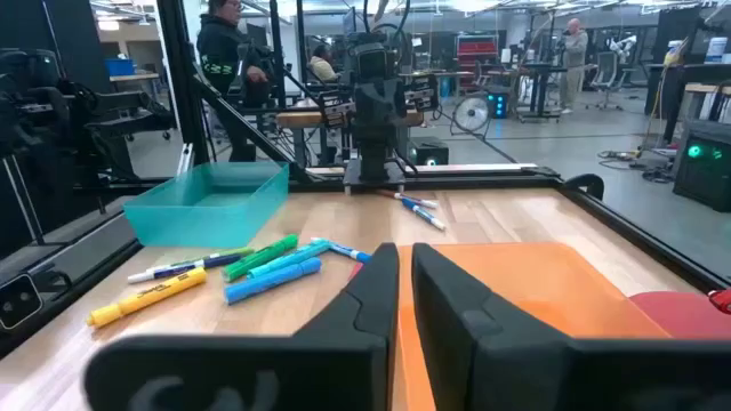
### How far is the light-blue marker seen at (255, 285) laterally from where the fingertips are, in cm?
Left by 13.5 centimeters.

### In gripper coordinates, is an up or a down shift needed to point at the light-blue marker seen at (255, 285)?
Down.

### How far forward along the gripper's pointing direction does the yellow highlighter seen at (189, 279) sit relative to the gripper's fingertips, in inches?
10.9 inches.

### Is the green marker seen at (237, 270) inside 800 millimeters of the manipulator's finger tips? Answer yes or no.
Yes.

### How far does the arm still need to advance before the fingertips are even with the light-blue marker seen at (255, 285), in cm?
25.8 centimeters.

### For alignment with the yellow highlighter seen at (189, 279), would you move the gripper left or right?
Left.

